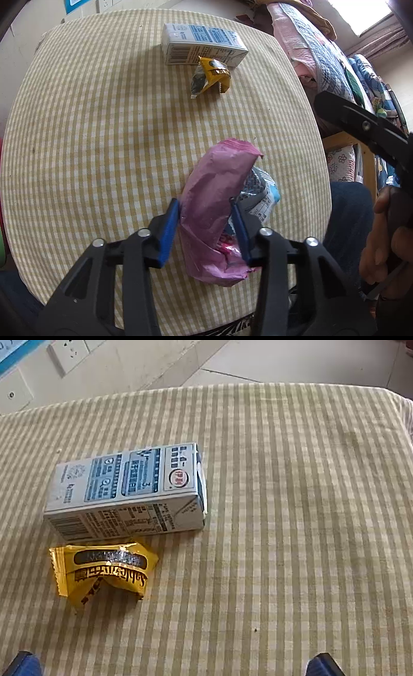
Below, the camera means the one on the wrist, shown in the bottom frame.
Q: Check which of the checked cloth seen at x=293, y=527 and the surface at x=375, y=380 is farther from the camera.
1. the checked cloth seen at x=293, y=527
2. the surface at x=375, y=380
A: 2
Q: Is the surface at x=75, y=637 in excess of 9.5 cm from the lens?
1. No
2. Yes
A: 2
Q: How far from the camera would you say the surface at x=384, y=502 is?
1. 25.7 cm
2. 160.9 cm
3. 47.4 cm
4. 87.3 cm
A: 1
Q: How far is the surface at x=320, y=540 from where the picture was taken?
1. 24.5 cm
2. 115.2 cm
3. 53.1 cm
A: 1
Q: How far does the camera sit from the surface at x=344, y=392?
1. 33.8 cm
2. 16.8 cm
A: 1
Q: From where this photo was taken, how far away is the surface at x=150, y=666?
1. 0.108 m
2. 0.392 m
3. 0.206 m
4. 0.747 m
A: 3
